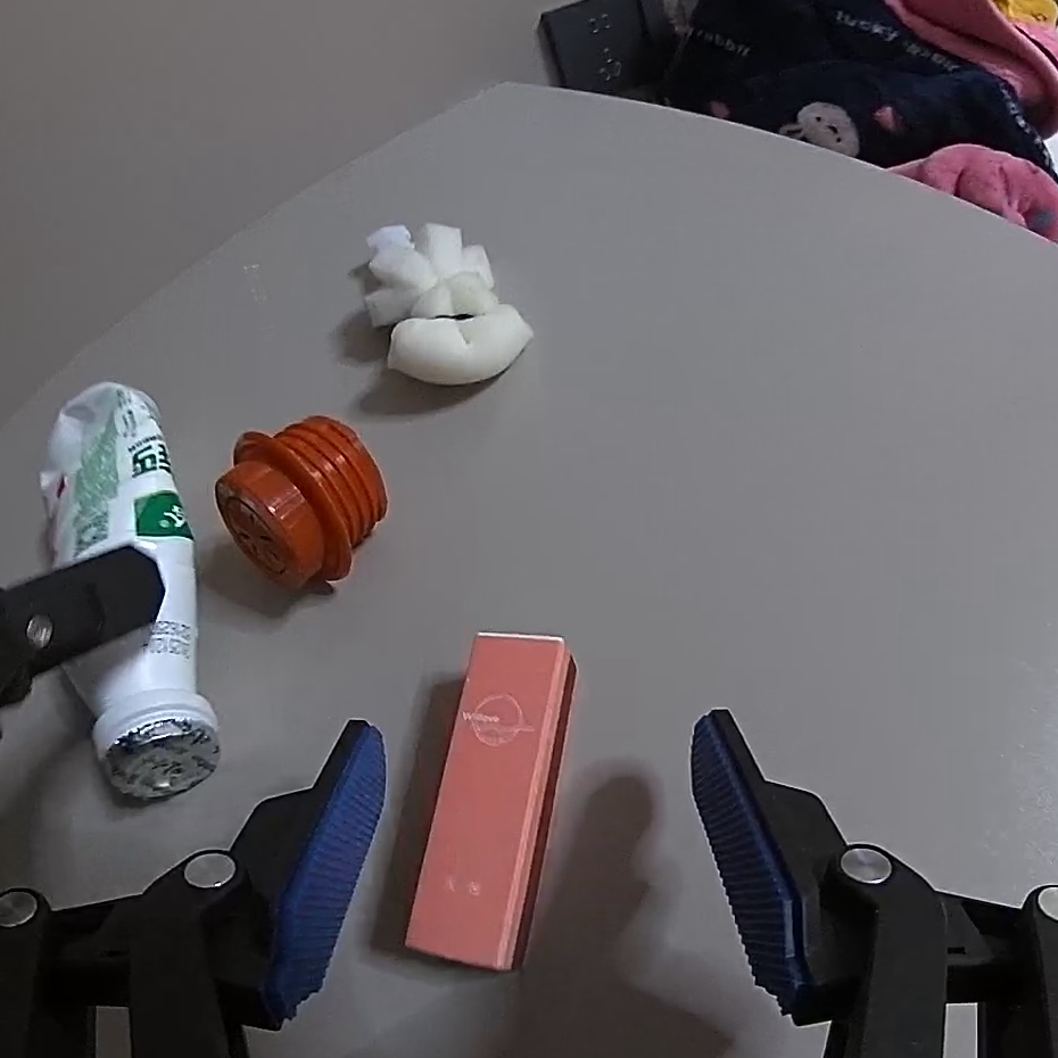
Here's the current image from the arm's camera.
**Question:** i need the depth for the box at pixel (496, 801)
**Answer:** roughly 12 cm

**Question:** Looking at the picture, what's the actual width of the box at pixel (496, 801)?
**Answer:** roughly 2 cm

